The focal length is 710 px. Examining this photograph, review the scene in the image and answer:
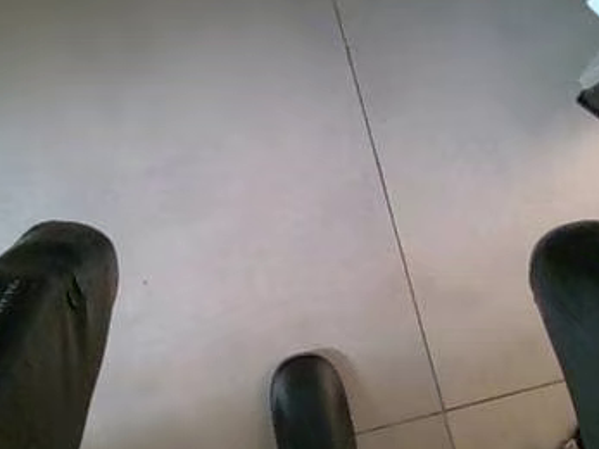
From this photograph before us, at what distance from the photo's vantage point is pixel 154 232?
0.672 meters

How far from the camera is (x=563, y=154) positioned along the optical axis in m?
0.682

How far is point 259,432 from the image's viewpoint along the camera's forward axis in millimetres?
664

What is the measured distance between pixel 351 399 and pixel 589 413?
0.592m

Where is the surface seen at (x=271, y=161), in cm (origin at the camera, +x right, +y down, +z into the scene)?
(-2.7, -6.0, 67.7)

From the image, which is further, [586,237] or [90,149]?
[90,149]

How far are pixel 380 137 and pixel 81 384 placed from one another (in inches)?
24.01

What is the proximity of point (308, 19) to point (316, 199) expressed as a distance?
6.95 inches

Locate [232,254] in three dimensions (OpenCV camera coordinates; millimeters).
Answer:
(-64, 29, 671)

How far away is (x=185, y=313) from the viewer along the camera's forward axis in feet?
2.192

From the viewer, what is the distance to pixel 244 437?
0.663m

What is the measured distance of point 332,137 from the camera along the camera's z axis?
2.230 feet

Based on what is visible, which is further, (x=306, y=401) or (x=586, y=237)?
(x=306, y=401)

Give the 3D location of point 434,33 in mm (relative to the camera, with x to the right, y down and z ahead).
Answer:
(131, -186, 689)

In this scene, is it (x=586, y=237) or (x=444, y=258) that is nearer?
(x=586, y=237)

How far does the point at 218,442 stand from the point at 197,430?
2.3 centimetres

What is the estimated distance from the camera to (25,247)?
87 millimetres

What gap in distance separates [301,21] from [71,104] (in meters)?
0.238

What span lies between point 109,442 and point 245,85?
36.4 centimetres

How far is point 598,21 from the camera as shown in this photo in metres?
0.690

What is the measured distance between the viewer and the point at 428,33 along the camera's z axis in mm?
688
